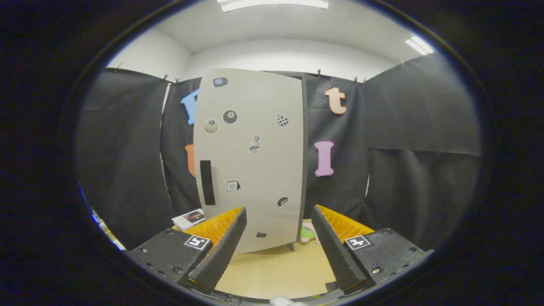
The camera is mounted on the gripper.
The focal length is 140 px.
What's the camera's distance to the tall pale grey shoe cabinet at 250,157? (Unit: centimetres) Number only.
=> 37.7
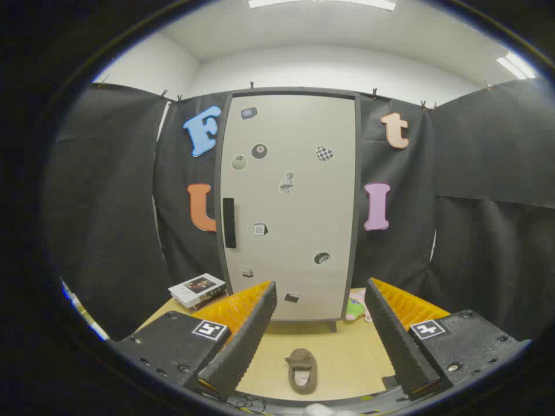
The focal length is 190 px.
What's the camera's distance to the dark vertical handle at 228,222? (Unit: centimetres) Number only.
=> 48.0
